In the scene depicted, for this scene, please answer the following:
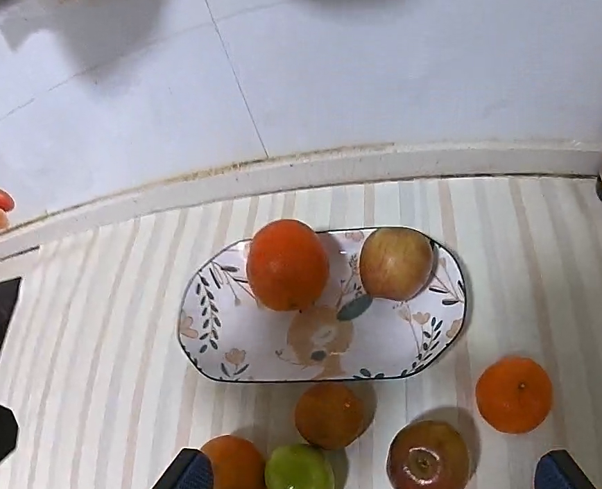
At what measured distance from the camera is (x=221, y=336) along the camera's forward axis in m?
0.421

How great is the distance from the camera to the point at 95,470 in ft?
1.237

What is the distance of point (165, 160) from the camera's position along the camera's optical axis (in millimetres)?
519

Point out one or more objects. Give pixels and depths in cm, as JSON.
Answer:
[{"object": "red-yellow apple", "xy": [395, 263], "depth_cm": 35.3}, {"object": "red apple", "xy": [429, 462], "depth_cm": 25.9}, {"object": "floral oval plate", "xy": [236, 342], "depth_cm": 41.2}]

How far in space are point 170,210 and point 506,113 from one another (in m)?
0.432

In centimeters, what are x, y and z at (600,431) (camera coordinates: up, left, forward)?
(-14.9, -25.1, 27.3)

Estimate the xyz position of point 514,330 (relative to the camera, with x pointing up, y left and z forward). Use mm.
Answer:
(-73, -194, 352)

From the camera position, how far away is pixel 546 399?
0.272 metres

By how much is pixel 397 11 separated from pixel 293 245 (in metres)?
0.235

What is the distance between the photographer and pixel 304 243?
0.379m

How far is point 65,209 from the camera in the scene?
0.595m

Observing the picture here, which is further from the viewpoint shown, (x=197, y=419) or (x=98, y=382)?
(x=98, y=382)

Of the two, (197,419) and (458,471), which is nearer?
(458,471)

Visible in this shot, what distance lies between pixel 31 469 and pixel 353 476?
15.63 inches

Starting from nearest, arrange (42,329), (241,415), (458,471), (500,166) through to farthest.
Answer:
1. (458,471)
2. (241,415)
3. (500,166)
4. (42,329)

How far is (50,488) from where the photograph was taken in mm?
377

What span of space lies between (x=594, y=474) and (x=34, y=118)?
70.3cm

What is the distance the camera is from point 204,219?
542mm
